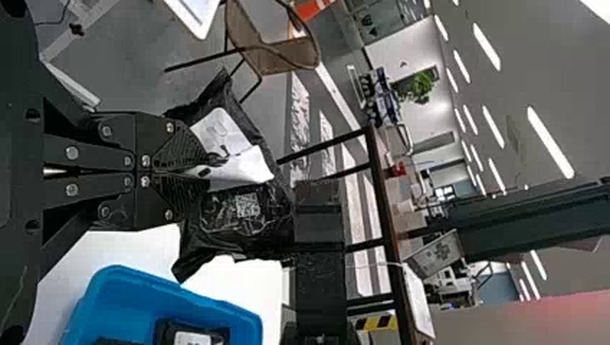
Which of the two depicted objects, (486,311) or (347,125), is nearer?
(486,311)

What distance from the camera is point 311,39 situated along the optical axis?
2076 mm

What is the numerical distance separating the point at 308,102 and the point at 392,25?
7.079 m

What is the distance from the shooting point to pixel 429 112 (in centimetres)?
921.4

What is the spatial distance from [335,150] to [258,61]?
2575mm

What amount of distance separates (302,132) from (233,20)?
174.4cm

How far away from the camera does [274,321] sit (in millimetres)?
721

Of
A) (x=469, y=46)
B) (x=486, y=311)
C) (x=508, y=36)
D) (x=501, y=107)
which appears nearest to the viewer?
(x=486, y=311)

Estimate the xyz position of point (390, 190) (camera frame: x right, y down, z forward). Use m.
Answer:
(0.420, 0.094, 1.537)

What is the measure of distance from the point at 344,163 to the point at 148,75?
3220 millimetres

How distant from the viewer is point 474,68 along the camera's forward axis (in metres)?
6.916

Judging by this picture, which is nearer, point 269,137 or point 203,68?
point 203,68

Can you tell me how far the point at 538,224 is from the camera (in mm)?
1550

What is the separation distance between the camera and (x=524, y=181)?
611.5cm

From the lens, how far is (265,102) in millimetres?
2824

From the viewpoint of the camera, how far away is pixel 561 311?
1857mm

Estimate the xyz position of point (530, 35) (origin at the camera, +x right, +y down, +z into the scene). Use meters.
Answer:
(2.797, -1.699, 3.836)

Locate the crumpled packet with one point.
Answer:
(248,216)
